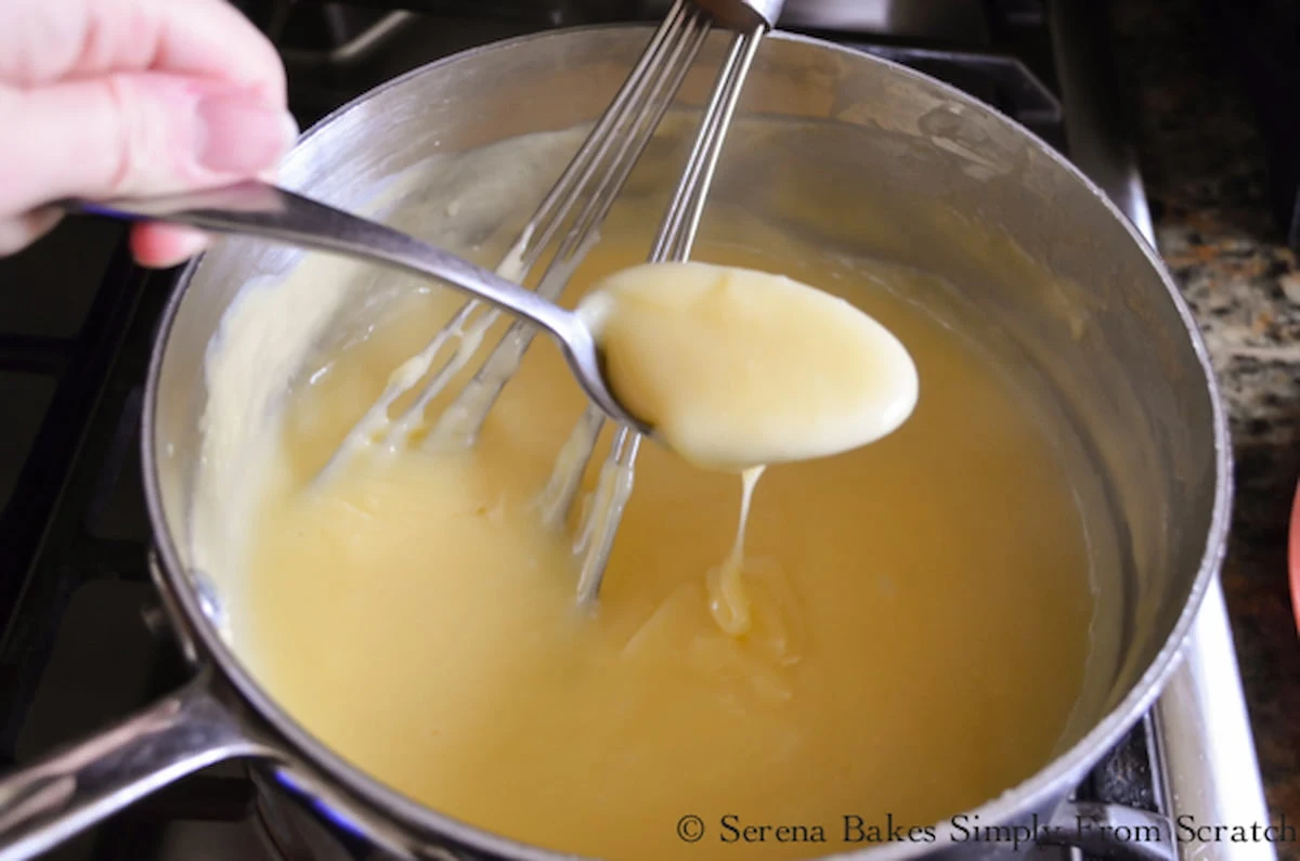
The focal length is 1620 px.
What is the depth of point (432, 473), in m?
0.357
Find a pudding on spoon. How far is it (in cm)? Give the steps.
Pixel: (746, 377)
Endpoints: (587, 295), (869, 442)
Size in the image = sqrt((869 - 587)^2 + (442 - 295)^2) = 318 px
Actual size: about 5.8 cm
Depth = focal length * actual size / size in the image = 1620 * 5.8 / 318 = 29.5 cm
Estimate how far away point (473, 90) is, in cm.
34.5
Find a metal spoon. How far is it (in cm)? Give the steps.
Pixel: (368, 245)
Endpoints: (66, 203), (649, 432)
Size in the image = sqrt((649 - 66)^2 + (432 - 203)^2) = 626 px
Actual size: about 10.1 cm
Depth = focal length * actual size / size in the image = 1620 * 10.1 / 626 = 26.1 cm
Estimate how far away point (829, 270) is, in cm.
40.8
